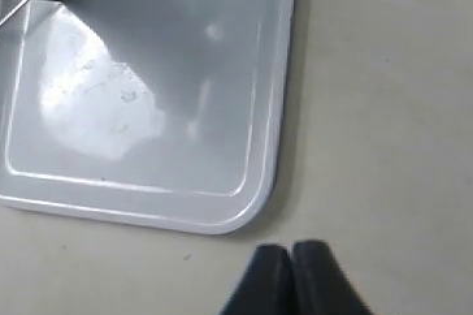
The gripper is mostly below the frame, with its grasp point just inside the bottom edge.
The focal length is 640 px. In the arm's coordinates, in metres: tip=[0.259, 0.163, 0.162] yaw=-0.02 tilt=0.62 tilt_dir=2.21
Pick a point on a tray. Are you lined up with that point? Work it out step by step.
Tray: pixel (133, 96)
Going straight down, the gripper lands at: (442, 244)
Error right in the image ≈ -0.165 m
Error up in the image ≈ 0.073 m
Image right, in the arm's axes = (cos(yaw), sin(yaw)) = (cos(-0.02), sin(-0.02)) = (1.000, -0.020)
Image up, in the arm's axes = (-sin(yaw), cos(yaw)) = (0.020, 1.000)
Move = error right * image right + error up * image up = -0.165 * (1.000, -0.020) + 0.073 * (0.020, 1.000) = (-0.164, 0.076) m
Target = tip + move = (0.259, 0.163) + (-0.164, 0.076) = (0.095, 0.239) m
Distance to move = sqrt((-0.164)^2 + 0.076^2) = 0.181 m
Lined up (within 0.02 m)? 0.181 >= 0.02, so no
